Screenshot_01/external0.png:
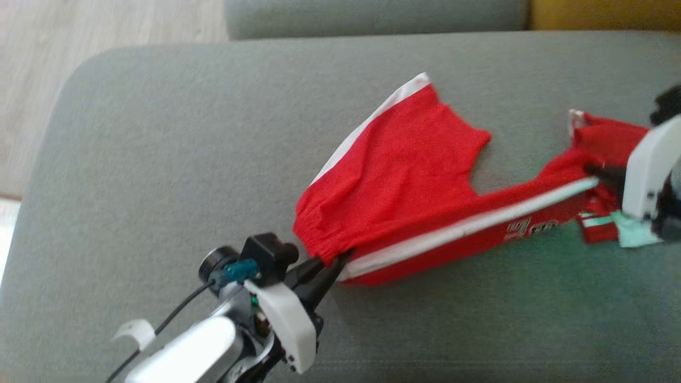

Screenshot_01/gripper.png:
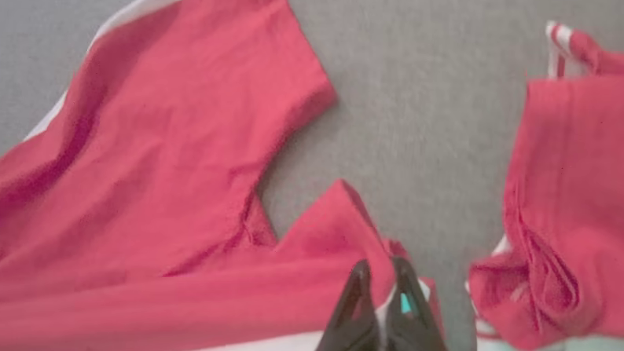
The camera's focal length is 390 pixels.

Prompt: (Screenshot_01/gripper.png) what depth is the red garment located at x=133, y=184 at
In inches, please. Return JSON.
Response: {"result_in": 10.3}

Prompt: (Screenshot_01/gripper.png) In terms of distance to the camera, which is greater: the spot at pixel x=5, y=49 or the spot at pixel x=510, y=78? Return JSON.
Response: {"result": "spot at pixel x=5, y=49"}

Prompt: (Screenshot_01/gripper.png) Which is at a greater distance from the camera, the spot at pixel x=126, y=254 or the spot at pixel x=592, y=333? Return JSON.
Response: {"result": "spot at pixel x=126, y=254"}

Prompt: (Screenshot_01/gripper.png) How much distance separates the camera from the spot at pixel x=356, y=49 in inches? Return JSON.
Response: {"result_in": 10.2}

